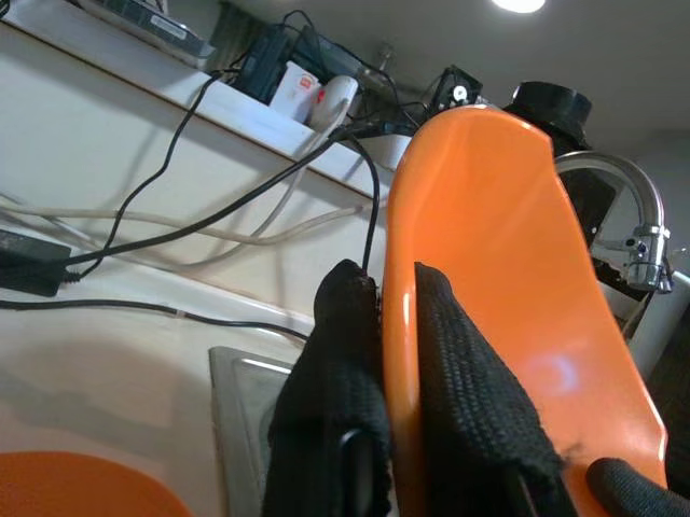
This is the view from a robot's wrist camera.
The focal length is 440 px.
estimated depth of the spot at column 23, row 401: 268 millimeters
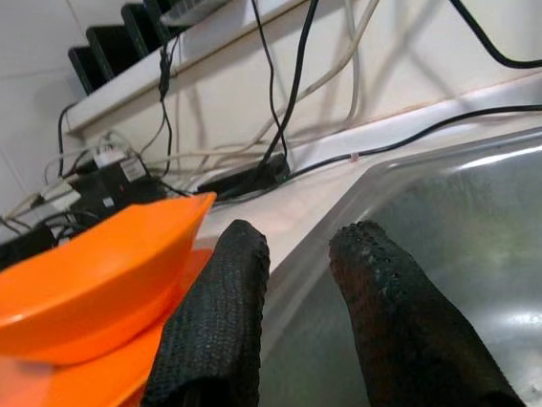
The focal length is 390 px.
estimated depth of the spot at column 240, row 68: 541 millimeters
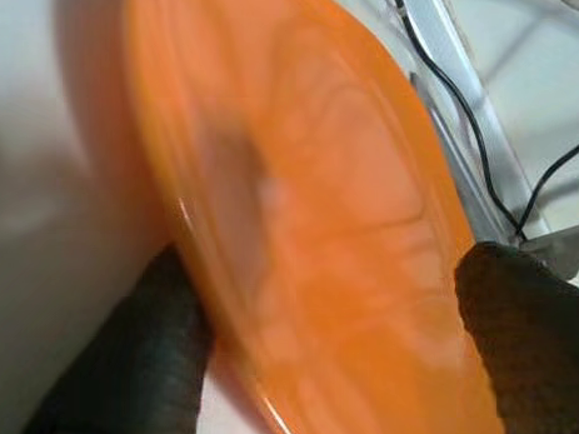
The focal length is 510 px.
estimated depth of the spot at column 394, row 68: 254 millimeters
